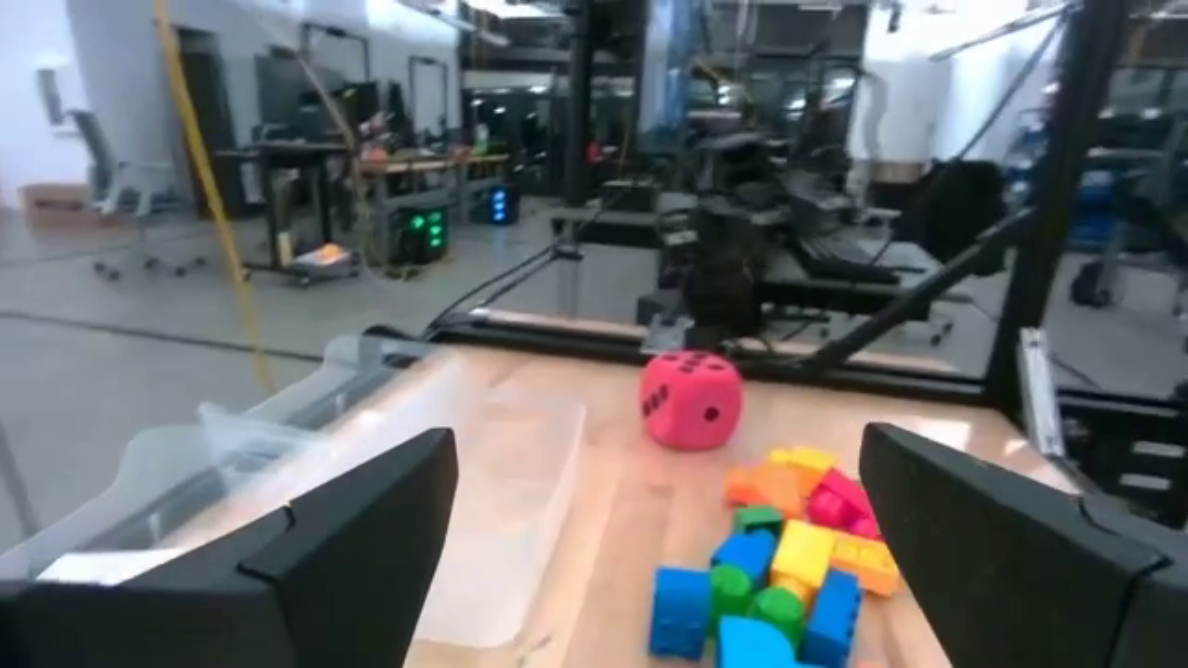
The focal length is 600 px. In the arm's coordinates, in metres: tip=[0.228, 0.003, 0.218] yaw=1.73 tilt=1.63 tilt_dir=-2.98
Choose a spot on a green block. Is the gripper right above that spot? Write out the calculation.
Green block: pixel (776, 609)
Spot straight below the gripper: below the picture
Offset right in the picture ≈ 0.106 m
Offset up in the picture ≈ 0.186 m
Picture right, in the arm's axes = (cos(yaw), sin(yaw)) = (cos(1.73), sin(1.73)) = (-0.159, 0.987)
Picture up, in the arm's axes = (-sin(yaw), cos(yaw)) = (-0.987, -0.159)
Move = offset right × picture right + offset up × picture up = 0.106 × (-0.159, 0.987) + 0.186 × (-0.987, -0.159) = (-0.200, 0.075) m
Target = tip + move = (0.228, 0.003) + (-0.200, 0.075) = (0.028, 0.078) m
Distance to move = √((-0.200)² + 0.075²) = 0.214 m
Lined up (within 0.02 m)? 0.214 ≥ 0.02, so no
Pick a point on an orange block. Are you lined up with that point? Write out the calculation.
Orange block: pixel (860, 557)
Spot straight below the gripper: below the picture
Offset right in the picture ≈ 0.184 m
Offset up in the picture ≈ 0.252 m
Picture right, in the arm's axes = (cos(yaw), sin(yaw)) = (cos(1.73), sin(1.73)) = (-0.159, 0.987)
Picture up, in the arm's axes = (-sin(yaw), cos(yaw)) = (-0.987, -0.159)
Move = offset right × picture right + offset up × picture up = 0.184 × (-0.159, 0.987) + 0.252 × (-0.987, -0.159) = (-0.278, 0.142) m
Target = tip + move = (0.228, 0.003) + (-0.278, 0.142) = (-0.050, 0.145) m
Distance to move = √((-0.278)² + 0.142²) = 0.312 m
Lined up (within 0.02 m)? 0.312 ≥ 0.02, so no
